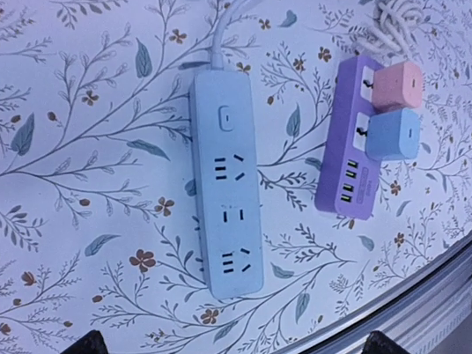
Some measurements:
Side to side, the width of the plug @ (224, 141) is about 4 centimeters.
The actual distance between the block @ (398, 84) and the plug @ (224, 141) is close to 16 centimeters.
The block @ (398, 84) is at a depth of 22 centimeters.
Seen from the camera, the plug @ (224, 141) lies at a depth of 21 centimeters.
